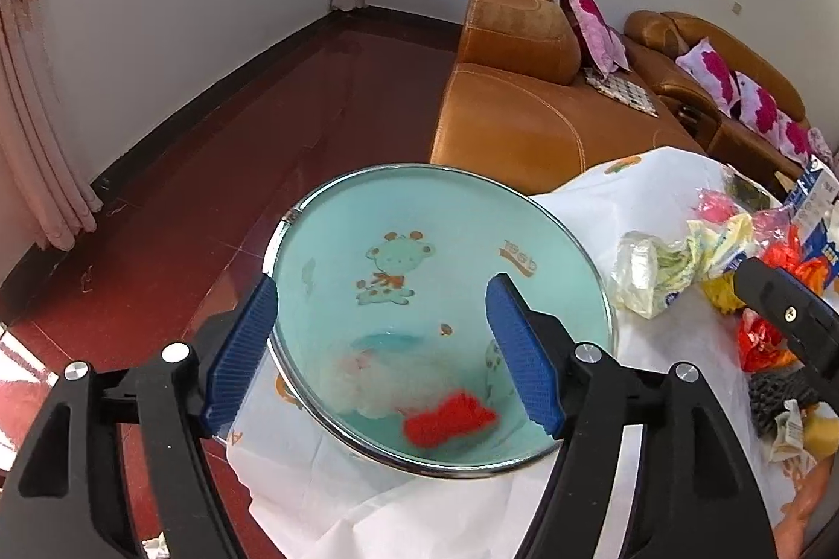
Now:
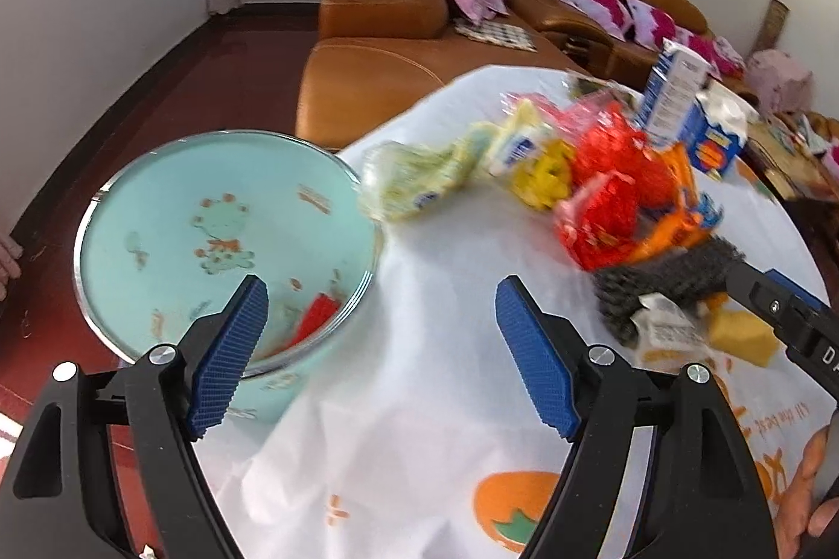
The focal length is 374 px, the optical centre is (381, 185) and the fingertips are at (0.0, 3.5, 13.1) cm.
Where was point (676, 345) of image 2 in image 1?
[794, 442]
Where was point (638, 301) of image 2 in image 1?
[783, 404]
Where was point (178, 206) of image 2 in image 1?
[361, 235]
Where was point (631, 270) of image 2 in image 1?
[779, 376]
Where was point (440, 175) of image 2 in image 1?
[683, 277]
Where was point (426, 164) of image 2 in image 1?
[665, 260]
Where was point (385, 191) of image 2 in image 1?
[653, 290]
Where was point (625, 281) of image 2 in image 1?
[777, 386]
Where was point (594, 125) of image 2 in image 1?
[776, 243]
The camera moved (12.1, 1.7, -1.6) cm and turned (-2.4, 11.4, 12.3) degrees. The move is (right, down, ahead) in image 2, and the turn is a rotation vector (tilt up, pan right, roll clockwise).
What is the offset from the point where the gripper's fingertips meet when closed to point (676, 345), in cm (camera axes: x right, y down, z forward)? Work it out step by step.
Match in image 1: (794, 442)
Lens distortion: too large to triangulate
Depth by eye ≈ 14.6 cm
Right of the camera ≈ 16.7 cm
Down from the camera ≈ 9.0 cm
Offset = (right, down, depth) − fingertips = (16.7, 9.0, 14.6) − (0.0, 3.5, 13.1) = (16.7, 5.5, 1.5) cm
Is that point where the fingertips would close? no
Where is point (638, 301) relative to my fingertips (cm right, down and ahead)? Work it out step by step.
Match in image 1: (783, 404)
Lens distortion: too large to triangulate
Depth by eye ≈ 16.9 cm
Right of the camera ≈ 14.8 cm
Down from the camera ≈ 6.7 cm
Offset = (right, down, depth) − fingertips = (14.8, 6.7, 16.9) − (0.0, 3.5, 13.1) = (14.8, 3.2, 3.8) cm
Is that point where the fingertips would close? no
